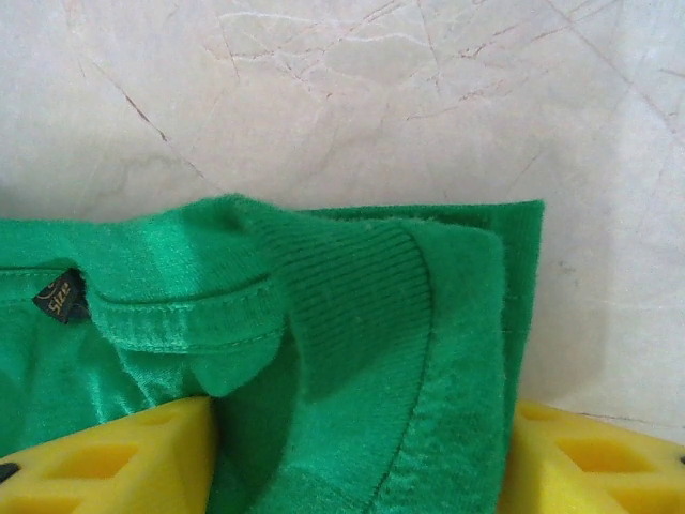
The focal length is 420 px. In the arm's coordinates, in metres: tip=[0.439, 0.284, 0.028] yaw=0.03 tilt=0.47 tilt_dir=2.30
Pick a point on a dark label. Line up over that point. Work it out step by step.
Dark label: at (60, 297)
Spot straight below the gripper: (344, 417)
Error right in the picture: about -0.072 m
Error up in the picture: about 0.024 m
Picture right, in the arm's axes = (cos(yaw), sin(yaw)) = (cos(0.03), sin(0.03)) = (1.000, 0.030)
Picture up, in the arm's axes = (-sin(yaw), cos(yaw)) = (-0.030, 1.000)
Move = error right * picture right + error up * picture up = -0.072 * (1.000, 0.030) + 0.024 * (-0.030, 1.000) = (-0.073, 0.022) m
Goal = tip + move = (0.439, 0.284) + (-0.073, 0.022) = (0.366, 0.306) m
Distance to move = sqrt((-0.073)^2 + 0.022^2) = 0.076 m
Lined up already (within 0.02 m)? 0.076 >= 0.02, so no
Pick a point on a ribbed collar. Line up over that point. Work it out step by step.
Ribbed collar: at (364, 283)
Spot straight below the gripper: (344, 417)
Error right in the picture: about 0.011 m
Error up in the picture: about 0.034 m
Picture right, in the arm's axes = (cos(yaw), sin(yaw)) = (cos(0.03), sin(0.03)) = (1.000, 0.030)
Picture up, in the arm's axes = (-sin(yaw), cos(yaw)) = (-0.030, 1.000)
Move = error right * picture right + error up * picture up = 0.011 * (1.000, 0.030) + 0.034 * (-0.030, 1.000) = (0.010, 0.034) m
Goal = tip + move = (0.439, 0.284) + (0.010, 0.034) = (0.449, 0.318) m
Distance to move = sqrt(0.010^2 + 0.034^2) = 0.035 m
Lined up already (within 0.02 m)? 0.035 >= 0.02, so no
